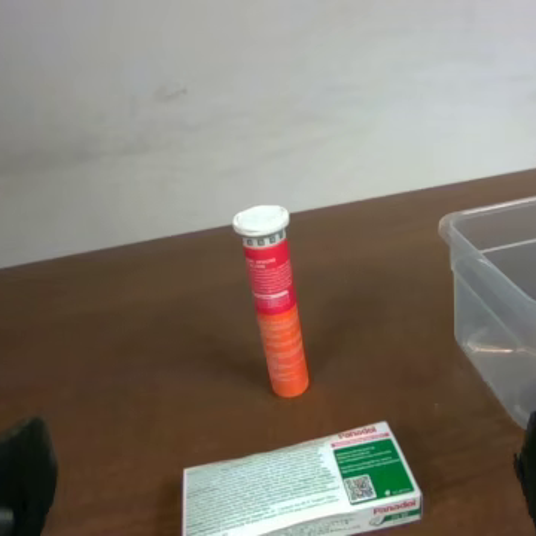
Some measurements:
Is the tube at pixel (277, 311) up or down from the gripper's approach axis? Down.
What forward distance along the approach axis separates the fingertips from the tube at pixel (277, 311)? Approx. 0.197 metres.
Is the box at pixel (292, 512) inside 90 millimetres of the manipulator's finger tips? No.
